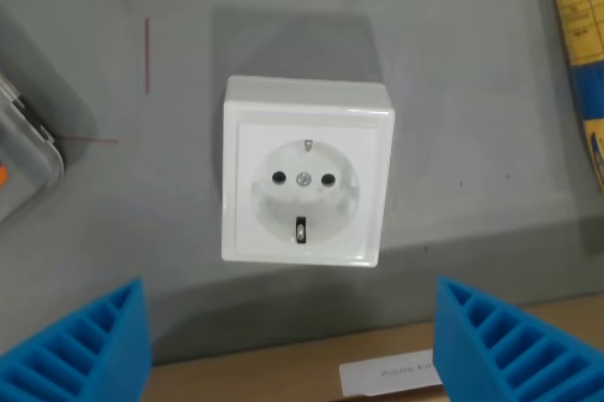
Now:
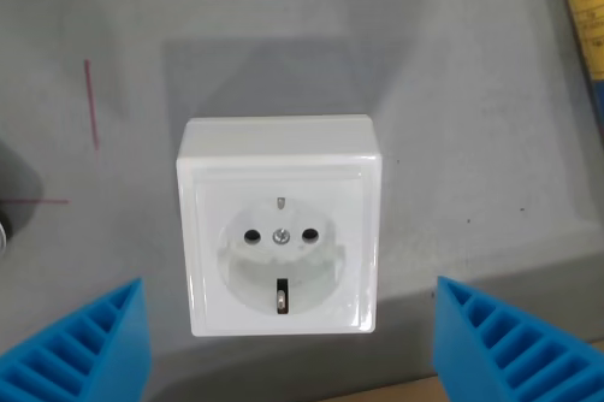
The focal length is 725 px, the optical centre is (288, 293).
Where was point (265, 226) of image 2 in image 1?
[290, 169]
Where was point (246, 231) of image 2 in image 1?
[274, 172]
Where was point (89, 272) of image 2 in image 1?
[129, 208]
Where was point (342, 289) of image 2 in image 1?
[353, 225]
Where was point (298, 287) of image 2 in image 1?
[315, 224]
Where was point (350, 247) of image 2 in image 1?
[363, 188]
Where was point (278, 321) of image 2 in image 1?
[296, 251]
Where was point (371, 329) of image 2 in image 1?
[373, 264]
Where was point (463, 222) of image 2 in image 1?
[456, 185]
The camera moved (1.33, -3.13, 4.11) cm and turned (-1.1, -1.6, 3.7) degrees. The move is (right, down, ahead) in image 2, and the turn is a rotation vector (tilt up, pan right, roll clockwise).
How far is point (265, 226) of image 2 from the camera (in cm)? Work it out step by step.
In image 1: (290, 169)
Lens distortion: small
With the camera's turn undone = (290, 169) rotated by (1.1, 1.6, -3.7) degrees = (302, 154)
Shift in y = 154 - 226 = -72 px
Pixels from centre = 154 - 293 = -139 px
Depth = (focal length * move down - pixels from centre * move ahead) / shift = (725 * (-3.13) - (-139) * 4.11) / (-72) = (-2269.25 - (-571.29)) / (-72) = -1697.96 / (-72) = 23.6 cm
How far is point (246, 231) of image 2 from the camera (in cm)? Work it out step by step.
In image 1: (274, 172)
Lens distortion: small
With the camera's turn undone = (274, 172) rotated by (1.1, 1.6, -3.7) degrees = (286, 158)
Shift in y = 158 - 231 = -73 px
Pixels from centre = 158 - 293 = -135 px
Depth = (focal length * move down - pixels from centre * move ahead) / shift = (725 * (-3.13) - (-135) * 4.11) / (-73) = (-2269.25 - (-554.85)) / (-73) = -1714.4 / (-73) = 23.5 cm
